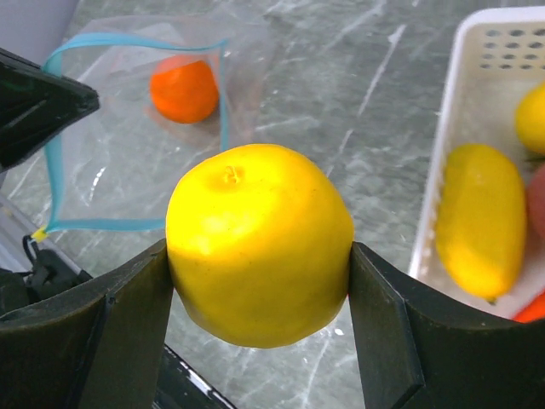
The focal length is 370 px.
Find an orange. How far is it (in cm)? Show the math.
Pixel: (183, 87)
Endpoints: (150, 89), (217, 89)
Span in the image = 217 - 150 = 67 px
Physical span: about 7.2 cm
Distance = focal length * physical span / span in the image = 370 * 7.2 / 67 = 39.8 cm
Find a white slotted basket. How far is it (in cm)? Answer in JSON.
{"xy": [509, 51], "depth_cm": 28.2}
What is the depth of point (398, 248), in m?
0.344
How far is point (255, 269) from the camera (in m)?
0.116
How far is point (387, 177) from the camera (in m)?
0.355
